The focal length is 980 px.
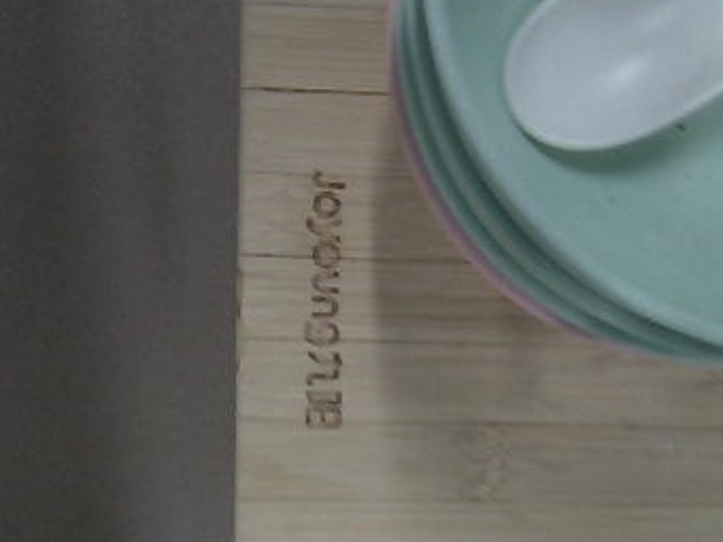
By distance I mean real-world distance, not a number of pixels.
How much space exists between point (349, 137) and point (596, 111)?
8.0cm

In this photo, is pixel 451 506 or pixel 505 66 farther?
pixel 451 506

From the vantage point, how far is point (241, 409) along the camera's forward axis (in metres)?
0.27

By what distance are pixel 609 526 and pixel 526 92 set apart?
13.3cm

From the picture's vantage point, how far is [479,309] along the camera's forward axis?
274 mm

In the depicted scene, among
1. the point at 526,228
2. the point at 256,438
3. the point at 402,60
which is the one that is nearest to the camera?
the point at 526,228

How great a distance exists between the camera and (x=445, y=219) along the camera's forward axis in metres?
0.21

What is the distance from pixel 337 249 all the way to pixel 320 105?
39 millimetres

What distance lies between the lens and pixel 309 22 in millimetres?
270

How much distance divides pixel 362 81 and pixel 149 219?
0.07 m

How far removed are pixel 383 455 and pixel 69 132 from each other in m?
0.13

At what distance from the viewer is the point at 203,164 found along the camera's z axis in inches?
11.15

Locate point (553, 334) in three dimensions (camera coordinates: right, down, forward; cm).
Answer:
(5.4, 1.8, 27.6)

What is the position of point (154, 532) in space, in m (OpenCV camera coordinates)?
(-0.061, 0.076, 0.282)

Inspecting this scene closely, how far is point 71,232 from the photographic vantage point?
0.920 feet

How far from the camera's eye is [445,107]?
0.572 feet

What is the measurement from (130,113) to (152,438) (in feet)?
0.31

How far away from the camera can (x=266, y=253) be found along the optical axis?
0.27 m

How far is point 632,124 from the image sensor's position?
21.0cm

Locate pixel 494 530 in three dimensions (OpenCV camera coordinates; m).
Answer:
(0.038, 0.073, 0.274)

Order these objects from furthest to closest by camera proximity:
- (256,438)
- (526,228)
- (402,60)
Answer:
(256,438), (402,60), (526,228)

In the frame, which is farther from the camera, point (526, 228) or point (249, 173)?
point (249, 173)

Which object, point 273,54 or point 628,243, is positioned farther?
point 273,54
